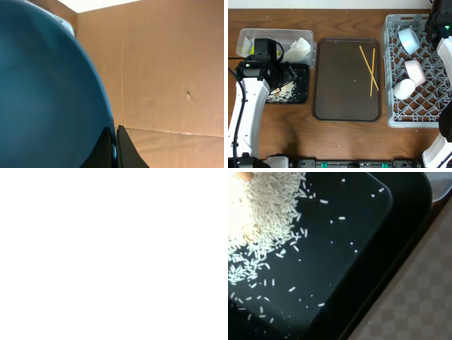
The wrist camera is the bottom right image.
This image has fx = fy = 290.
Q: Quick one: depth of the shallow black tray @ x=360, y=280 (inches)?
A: 9.9 in
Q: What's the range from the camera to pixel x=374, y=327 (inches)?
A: 11.0 in
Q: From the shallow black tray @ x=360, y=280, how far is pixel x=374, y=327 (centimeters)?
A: 5.6 cm
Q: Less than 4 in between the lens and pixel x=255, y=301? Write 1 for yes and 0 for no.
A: 0
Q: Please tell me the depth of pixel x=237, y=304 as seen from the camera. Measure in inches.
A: 9.3 in
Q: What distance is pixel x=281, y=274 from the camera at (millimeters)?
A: 245 mm
